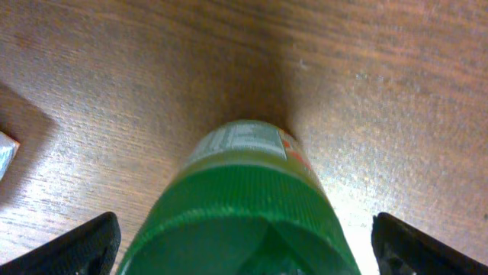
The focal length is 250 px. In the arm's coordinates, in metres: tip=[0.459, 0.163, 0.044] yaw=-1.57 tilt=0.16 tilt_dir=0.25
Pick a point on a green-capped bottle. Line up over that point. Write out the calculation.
Green-capped bottle: at (240, 190)
Spot straight below the gripper: (245, 172)
Offset right in the picture ≈ 0.001 m
Offset up in the picture ≈ 0.028 m, after correcting for the viewing angle (in raw pixels, the point is below the landing spot)
Picture right, in the arm's axes = (cos(yaw), sin(yaw)) = (cos(-1.57), sin(-1.57)) = (0.001, -1.000)
Picture up, in the arm's axes = (-sin(yaw), cos(yaw)) = (1.000, 0.001)
Move = offset right × picture right + offset up × picture up = 0.001 × (0.001, -1.000) + 0.028 × (1.000, 0.001) = (0.028, -0.001) m
Goal = tip + move = (0.459, 0.163) + (0.028, -0.001) = (0.487, 0.162) m
Distance to move = √(0.028² + (-0.001)²) = 0.028 m
Lined up to begin with (within 0.02 m)? 0.028 ≥ 0.02, so no
